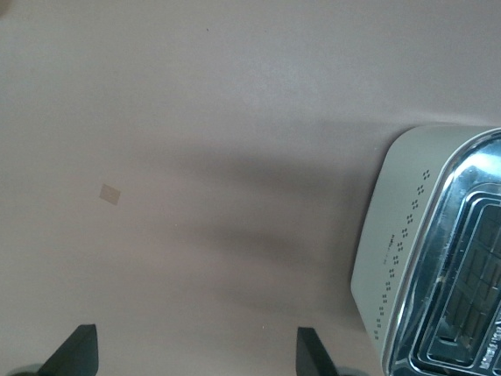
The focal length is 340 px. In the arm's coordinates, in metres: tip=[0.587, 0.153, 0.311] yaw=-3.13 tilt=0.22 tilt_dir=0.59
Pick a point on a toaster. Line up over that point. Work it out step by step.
Toaster: pixel (430, 280)
Where the gripper would land: (255, 201)
Error right in the image ≈ 0.157 m
Error up in the image ≈ -0.022 m
Image right, in the arm's axes = (cos(yaw), sin(yaw)) = (cos(-3.13), sin(-3.13)) = (-1.000, -0.012)
Image up, in the arm's axes = (-sin(yaw), cos(yaw)) = (0.012, -1.000)
Move = error right × image right + error up × image up = 0.157 × (-1.000, -0.012) + (-0.022) × (0.012, -1.000) = (-0.157, 0.020) m
Target = tip + move = (0.587, 0.153) + (-0.157, 0.020) = (0.430, 0.173) m
Distance to move = √((-0.157)² + 0.020²) = 0.158 m
Lined up to begin with (within 0.02 m)? 0.158 ≥ 0.02, so no
